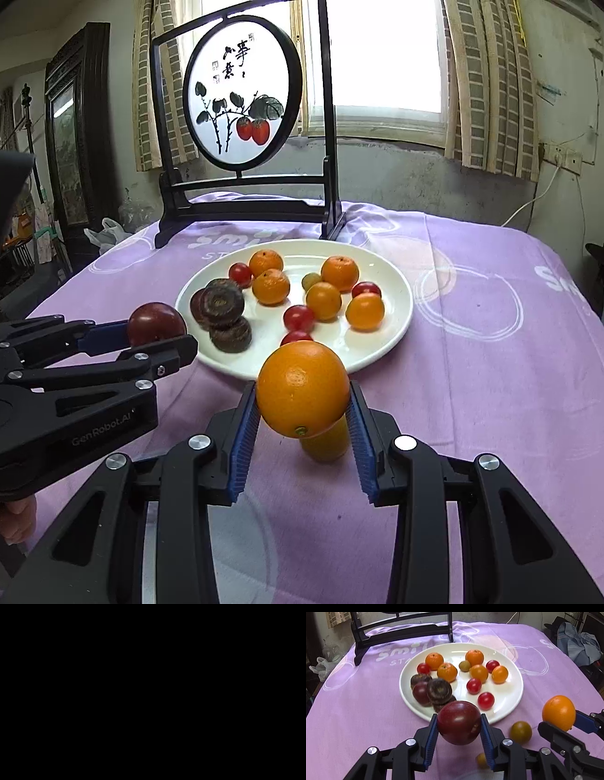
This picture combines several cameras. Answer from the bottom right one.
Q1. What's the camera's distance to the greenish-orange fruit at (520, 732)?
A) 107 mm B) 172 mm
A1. B

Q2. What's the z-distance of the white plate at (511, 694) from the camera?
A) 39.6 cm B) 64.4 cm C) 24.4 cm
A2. C

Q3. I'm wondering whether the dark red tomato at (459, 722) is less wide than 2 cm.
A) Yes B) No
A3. B

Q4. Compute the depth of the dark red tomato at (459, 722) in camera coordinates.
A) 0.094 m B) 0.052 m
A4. A

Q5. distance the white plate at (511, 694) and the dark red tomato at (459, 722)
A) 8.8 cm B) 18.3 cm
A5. B

